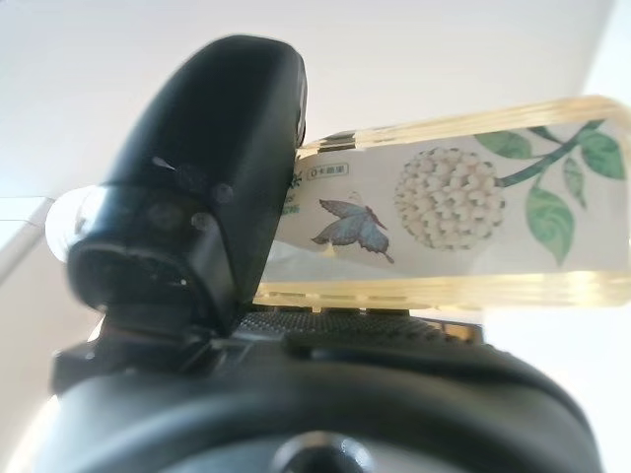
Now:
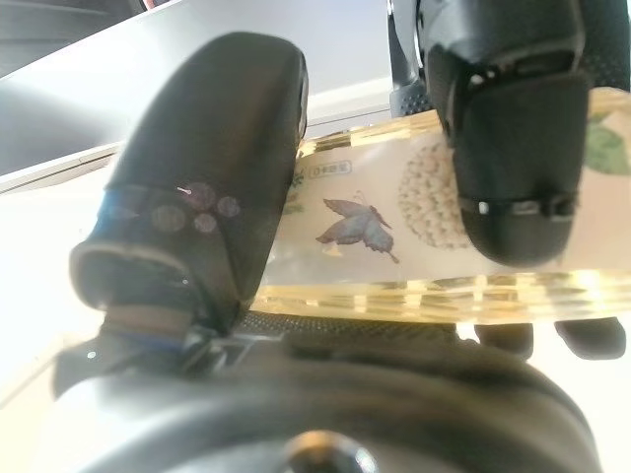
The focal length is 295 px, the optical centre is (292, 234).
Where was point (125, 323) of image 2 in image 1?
moved
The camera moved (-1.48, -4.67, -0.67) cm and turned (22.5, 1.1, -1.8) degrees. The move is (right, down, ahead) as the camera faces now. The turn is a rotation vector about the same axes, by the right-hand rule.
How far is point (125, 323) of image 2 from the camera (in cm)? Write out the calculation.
Match in image 1: it moved, so can't triangulate
Depth ≈ 5.5 cm
